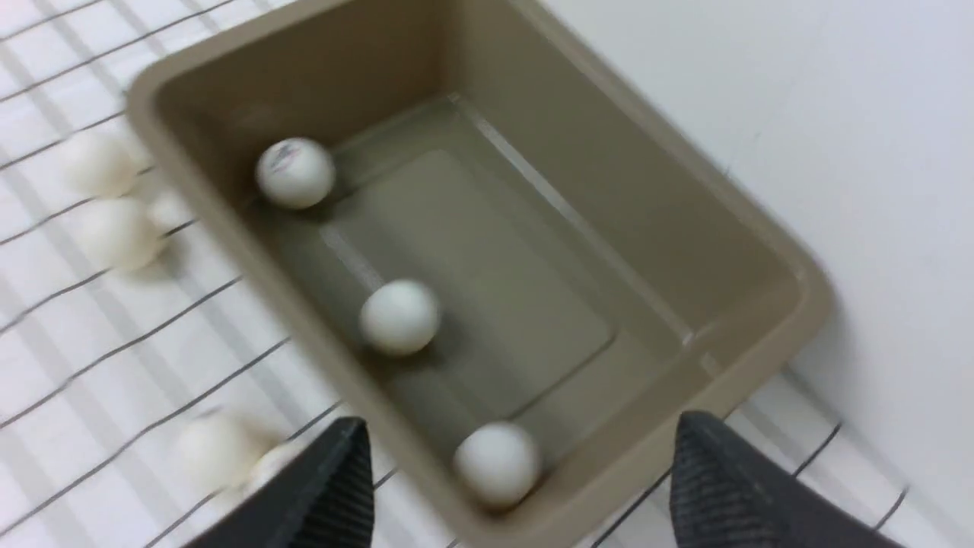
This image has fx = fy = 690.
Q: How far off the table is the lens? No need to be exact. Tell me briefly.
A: The lens's height over the table is 37 centimeters.
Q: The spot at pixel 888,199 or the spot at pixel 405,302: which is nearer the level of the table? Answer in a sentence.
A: Of the spot at pixel 888,199 and the spot at pixel 405,302, the spot at pixel 405,302 is lower.
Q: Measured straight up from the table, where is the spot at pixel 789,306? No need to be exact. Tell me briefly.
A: The spot at pixel 789,306 is 9 centimeters above the table.
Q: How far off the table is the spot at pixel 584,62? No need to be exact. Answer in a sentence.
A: Measured up from the table, the spot at pixel 584,62 is at 9 centimeters.
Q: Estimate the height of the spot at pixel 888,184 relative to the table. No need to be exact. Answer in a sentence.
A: Measured up from the table, the spot at pixel 888,184 is at 15 centimeters.
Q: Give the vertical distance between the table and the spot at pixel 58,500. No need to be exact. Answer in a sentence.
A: Relative to the table, the height of the spot at pixel 58,500 is 0 centimeters.
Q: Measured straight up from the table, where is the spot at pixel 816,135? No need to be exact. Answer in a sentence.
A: Relative to the table, the height of the spot at pixel 816,135 is 15 centimeters.
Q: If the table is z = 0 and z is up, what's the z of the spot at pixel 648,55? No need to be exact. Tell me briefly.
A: The spot at pixel 648,55 is 11 centimeters above the table.
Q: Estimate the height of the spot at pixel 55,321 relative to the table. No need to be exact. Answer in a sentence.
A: Measured up from the table, the spot at pixel 55,321 is at 0 centimeters.
